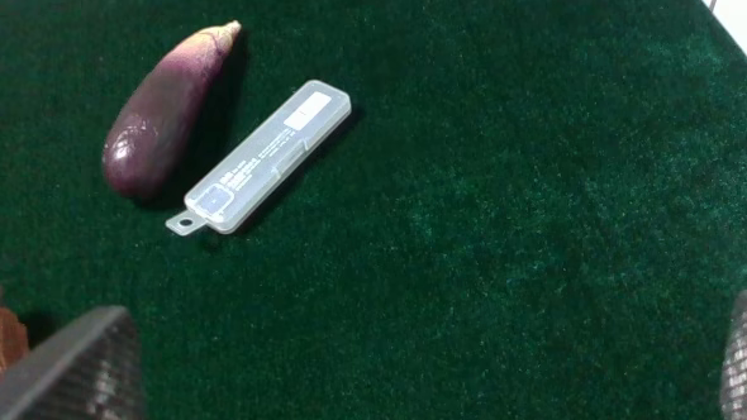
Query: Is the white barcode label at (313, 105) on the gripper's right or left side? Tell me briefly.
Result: It's left for the white barcode label at (313, 105).
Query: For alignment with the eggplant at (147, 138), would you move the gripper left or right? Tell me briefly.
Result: Left, as far as I can tell.
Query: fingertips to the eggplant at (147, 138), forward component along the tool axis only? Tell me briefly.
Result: 0.336 meters forward.
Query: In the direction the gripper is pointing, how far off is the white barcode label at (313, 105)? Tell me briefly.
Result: 0.383 meters along the approach axis.
